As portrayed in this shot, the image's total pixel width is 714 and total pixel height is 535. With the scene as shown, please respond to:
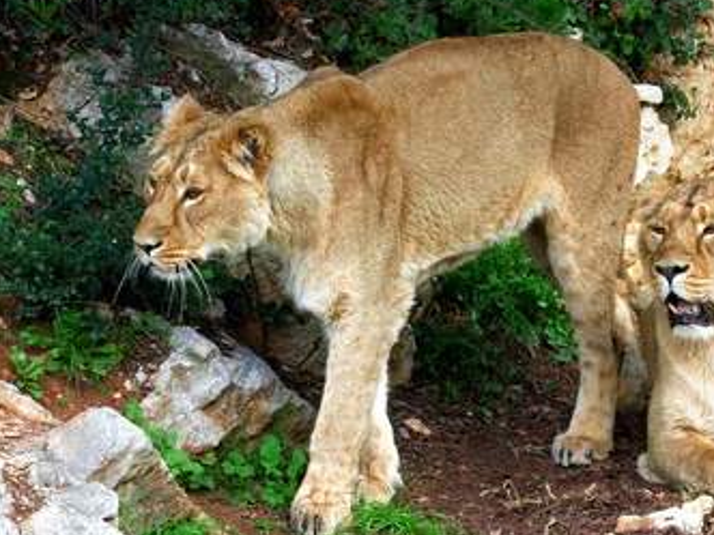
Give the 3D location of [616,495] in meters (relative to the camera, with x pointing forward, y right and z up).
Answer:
(14.72, 1.09, -0.96)

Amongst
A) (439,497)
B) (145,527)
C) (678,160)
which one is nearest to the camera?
(145,527)

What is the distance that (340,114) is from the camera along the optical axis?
46.1ft

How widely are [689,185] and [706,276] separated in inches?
25.4

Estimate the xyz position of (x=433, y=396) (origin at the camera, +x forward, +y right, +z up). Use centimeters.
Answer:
(1720, 38, -64)

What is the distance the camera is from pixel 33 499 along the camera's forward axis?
38.4 ft

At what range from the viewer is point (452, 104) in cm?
1493

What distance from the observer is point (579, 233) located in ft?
51.3

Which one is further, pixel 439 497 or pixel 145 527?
pixel 439 497

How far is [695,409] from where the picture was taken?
48.5 ft

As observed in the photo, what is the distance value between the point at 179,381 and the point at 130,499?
1.80 metres

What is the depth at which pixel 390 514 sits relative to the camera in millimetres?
13753

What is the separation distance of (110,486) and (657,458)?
3275 mm

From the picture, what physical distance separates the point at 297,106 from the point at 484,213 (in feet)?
4.66

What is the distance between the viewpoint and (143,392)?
14.1 metres

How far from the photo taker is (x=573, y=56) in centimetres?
1579

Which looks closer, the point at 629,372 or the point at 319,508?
the point at 319,508

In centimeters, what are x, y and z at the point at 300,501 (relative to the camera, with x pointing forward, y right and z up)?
(1368, -22, -92)

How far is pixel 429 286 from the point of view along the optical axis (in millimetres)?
17231

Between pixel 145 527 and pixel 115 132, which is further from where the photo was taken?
pixel 115 132

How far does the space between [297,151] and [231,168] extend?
41cm

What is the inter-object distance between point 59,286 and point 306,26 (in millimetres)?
4165

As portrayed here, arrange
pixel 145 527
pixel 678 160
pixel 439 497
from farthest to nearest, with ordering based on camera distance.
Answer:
pixel 678 160, pixel 439 497, pixel 145 527
